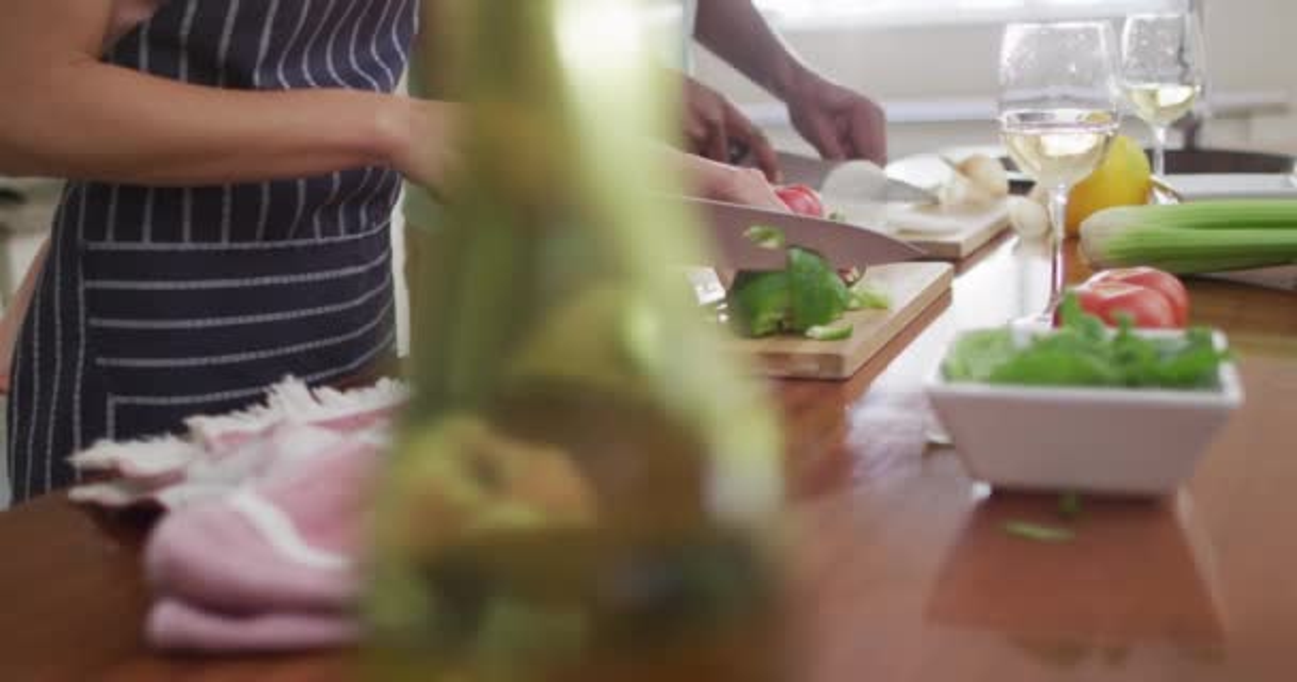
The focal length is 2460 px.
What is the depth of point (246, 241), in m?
1.817
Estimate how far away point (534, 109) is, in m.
0.794
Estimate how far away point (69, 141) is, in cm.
165.7
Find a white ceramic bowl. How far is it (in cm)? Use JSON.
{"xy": [1084, 433], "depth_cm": 124.4}
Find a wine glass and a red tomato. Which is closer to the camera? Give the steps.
Wine glass: pixel (1059, 109), depth ≈ 187.1 cm
Red tomato: pixel (1153, 284), depth ≈ 166.1 cm
Depths: 166.1 < 187.1
Closer to the camera: red tomato
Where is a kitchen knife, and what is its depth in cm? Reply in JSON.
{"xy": [796, 233], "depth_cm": 170.4}
